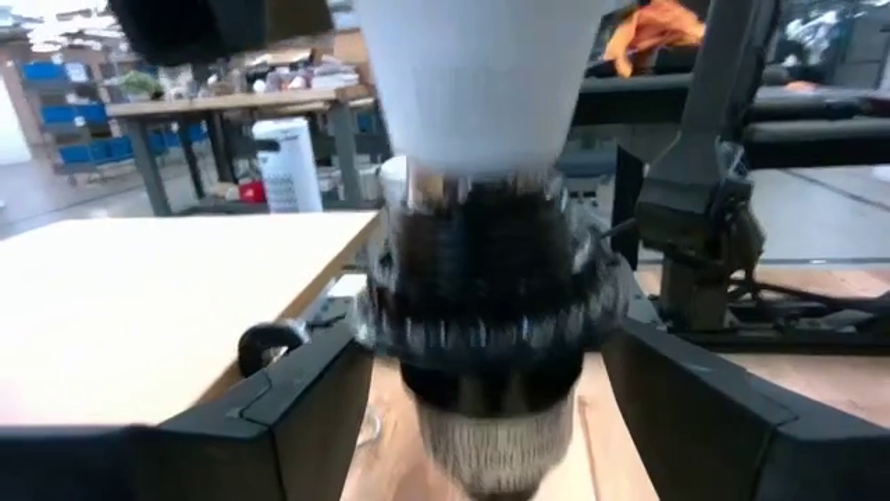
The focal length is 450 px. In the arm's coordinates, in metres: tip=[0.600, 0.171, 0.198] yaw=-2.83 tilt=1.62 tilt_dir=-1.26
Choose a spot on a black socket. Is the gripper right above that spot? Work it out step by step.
Black socket: pixel (479, 291)
Where the gripper would land: below the image
Gap right in the image ~ -0.003 m
Gap up in the image ~ -0.024 m, after correcting for the viewing angle (in raw pixels, the point is above the landing spot)
Image right, in the arm's axes = (cos(yaw), sin(yaw)) = (cos(-2.83), sin(-2.83)) = (-0.952, -0.307)
Image up, in the arm's axes = (-sin(yaw), cos(yaw)) = (0.307, -0.952)
Move = gap right * image right + gap up * image up = -0.003 * (-0.952, -0.307) + (-0.024) * (0.307, -0.952) = (-0.005, 0.024) m
Goal = tip + move = (0.600, 0.171) + (-0.005, 0.024) = (0.595, 0.195) m
Length of the move = sqrt((-0.005)**2 + 0.024**2) = 0.025 m
Lined up (within 0.02 m)? 0.025 >= 0.02, so no
